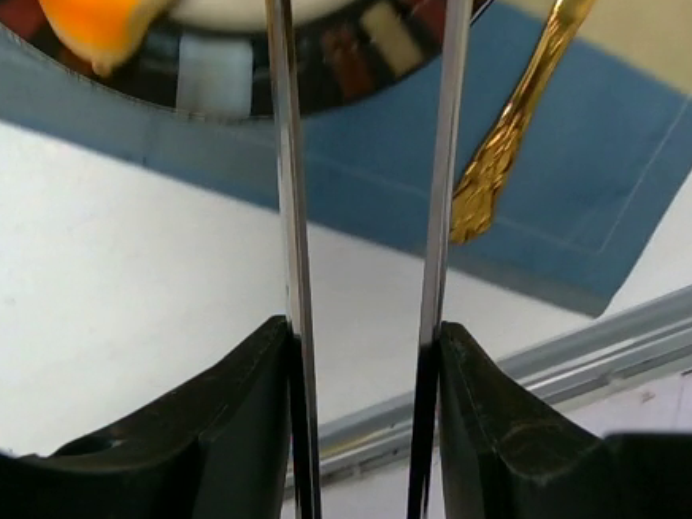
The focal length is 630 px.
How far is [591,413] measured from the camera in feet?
1.153

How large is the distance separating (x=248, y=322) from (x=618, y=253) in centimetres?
18.7

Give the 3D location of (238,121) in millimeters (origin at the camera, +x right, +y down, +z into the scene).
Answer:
(-40, -52, 239)

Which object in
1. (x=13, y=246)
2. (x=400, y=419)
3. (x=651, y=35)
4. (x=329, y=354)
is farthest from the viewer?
(x=400, y=419)

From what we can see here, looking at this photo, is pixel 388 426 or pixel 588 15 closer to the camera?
pixel 588 15

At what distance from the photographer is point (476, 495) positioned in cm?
7.5

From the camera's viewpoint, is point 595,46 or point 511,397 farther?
point 595,46

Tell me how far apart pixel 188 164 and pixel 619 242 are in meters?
0.207

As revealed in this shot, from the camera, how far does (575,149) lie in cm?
27.6

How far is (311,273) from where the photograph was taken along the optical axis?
297mm

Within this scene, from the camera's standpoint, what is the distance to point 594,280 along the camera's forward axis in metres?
0.311

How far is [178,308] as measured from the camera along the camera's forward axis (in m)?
0.301

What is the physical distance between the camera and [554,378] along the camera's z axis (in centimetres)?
34.2

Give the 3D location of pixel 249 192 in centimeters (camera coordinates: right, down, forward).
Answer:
(-4.1, -2.9, 27.4)

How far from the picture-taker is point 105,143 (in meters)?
0.259

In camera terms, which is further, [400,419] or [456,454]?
[400,419]

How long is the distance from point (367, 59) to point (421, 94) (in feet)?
0.119

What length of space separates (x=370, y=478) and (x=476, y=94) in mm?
226

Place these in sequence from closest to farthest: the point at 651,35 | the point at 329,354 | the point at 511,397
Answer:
the point at 511,397 → the point at 651,35 → the point at 329,354

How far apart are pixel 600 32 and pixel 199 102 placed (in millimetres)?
165

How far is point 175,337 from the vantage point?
30.8 cm

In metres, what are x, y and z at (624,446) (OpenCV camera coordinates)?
(0.017, 0.012, 0.037)

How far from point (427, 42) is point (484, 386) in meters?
0.164
